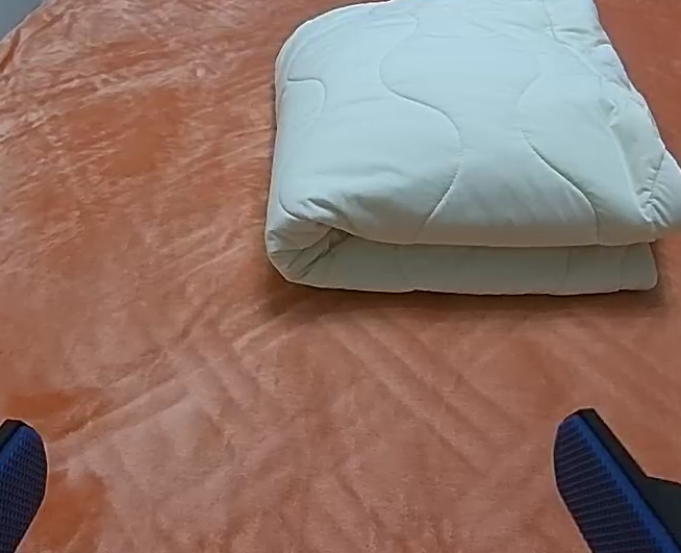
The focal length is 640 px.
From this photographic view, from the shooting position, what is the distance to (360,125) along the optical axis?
0.379 metres

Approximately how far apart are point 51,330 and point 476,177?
0.929 ft

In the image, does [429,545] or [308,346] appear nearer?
[429,545]

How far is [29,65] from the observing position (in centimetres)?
67.7

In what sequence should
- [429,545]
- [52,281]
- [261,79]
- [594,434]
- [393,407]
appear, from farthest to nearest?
[261,79], [52,281], [393,407], [429,545], [594,434]

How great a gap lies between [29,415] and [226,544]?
0.480ft

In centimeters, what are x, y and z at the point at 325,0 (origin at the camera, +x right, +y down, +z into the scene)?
(-1.5, -34.1, 74.6)

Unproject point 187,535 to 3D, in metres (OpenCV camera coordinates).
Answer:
(-0.073, 0.129, 0.294)

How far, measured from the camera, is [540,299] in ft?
1.285

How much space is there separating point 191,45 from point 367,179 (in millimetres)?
427

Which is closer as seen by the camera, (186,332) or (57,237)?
(186,332)

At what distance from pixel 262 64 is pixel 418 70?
27.7cm

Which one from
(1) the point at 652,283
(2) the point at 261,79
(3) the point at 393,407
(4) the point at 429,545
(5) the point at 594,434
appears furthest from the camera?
(2) the point at 261,79

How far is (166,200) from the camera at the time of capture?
0.483 metres

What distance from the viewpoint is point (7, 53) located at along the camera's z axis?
69.2 cm

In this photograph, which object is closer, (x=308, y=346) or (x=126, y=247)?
(x=308, y=346)

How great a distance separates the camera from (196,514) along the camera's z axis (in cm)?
30.2

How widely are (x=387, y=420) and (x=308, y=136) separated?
7.01 inches

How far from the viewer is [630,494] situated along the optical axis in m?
0.087

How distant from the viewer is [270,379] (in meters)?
0.362

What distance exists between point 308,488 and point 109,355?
0.501 ft

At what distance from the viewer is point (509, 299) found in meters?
0.393

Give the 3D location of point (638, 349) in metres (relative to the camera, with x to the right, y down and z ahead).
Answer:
(0.180, 0.046, 0.357)
